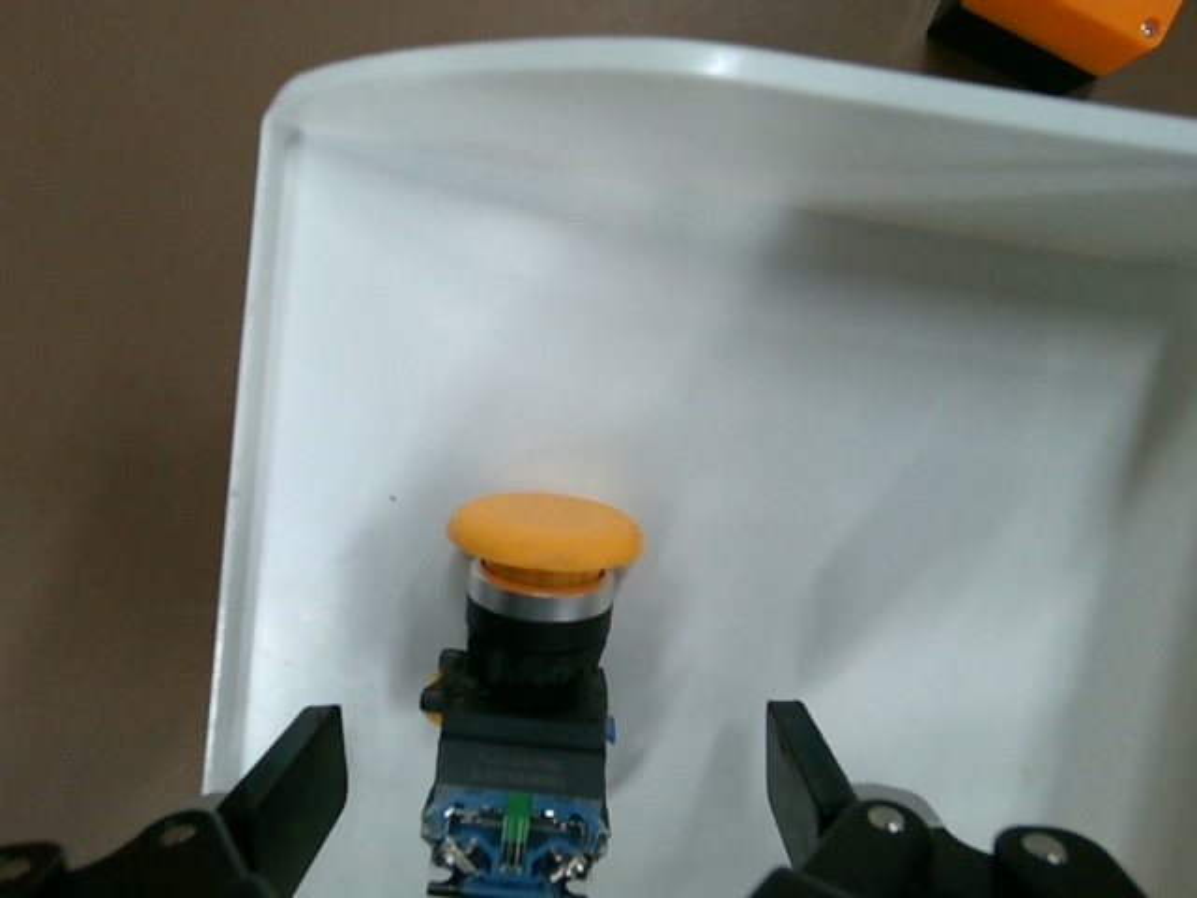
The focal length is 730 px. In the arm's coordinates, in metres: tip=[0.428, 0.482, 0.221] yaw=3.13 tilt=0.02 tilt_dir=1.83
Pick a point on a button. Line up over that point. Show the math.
Button: at (539, 646)
Where the gripper would land: (555, 715)
Offset right in the picture ≈ -0.002 m
Offset up in the picture ≈ 0.022 m
Picture right, in the arm's axes = (cos(yaw), sin(yaw)) = (cos(3.13), sin(3.13)) = (-1.000, 0.012)
Picture up, in the arm's axes = (-sin(yaw), cos(yaw)) = (-0.012, -1.000)
Move = offset right × picture right + offset up × picture up = -0.002 × (-1.000, 0.012) + 0.022 × (-0.012, -1.000) = (0.002, -0.022) m
Target = tip + move = (0.428, 0.482) + (0.002, -0.022) = (0.430, 0.460) m
Distance to move = √(0.002² + (-0.022)²) = 0.022 m
Already lined up (within 0.02 m)? 0.022 ≥ 0.02, so no
